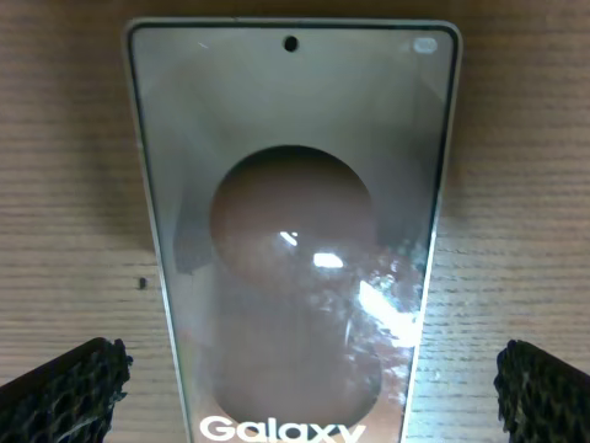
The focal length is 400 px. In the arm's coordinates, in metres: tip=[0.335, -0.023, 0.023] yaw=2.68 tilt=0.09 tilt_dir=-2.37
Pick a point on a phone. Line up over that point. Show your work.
Phone: at (294, 108)
Going straight down, the gripper lands at: (307, 305)
Offset right in the image ≈ -0.003 m
Offset up in the image ≈ 0.056 m
Image right, in the arm's axes = (cos(yaw), sin(yaw)) = (cos(2.68), sin(2.68)) = (-0.895, 0.445)
Image up, in the arm's axes = (-sin(yaw), cos(yaw)) = (-0.445, -0.895)
Move = offset right × image right + offset up × image up = -0.003 × (-0.895, 0.445) + 0.056 × (-0.445, -0.895) = (-0.022, -0.051) m
New position = tip + move = (0.335, -0.023) + (-0.022, -0.051) = (0.313, -0.074) m
Distance to move = √((-0.022)² + (-0.051)²) = 0.056 m
Lined up before the move (within 0.02 m)? 0.056 ≥ 0.02, so no
